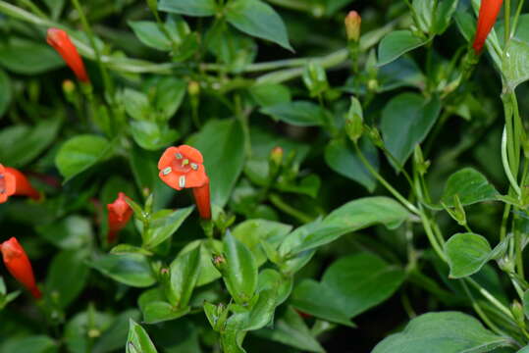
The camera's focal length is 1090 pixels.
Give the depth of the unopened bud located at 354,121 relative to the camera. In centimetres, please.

34

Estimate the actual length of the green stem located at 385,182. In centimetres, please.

3

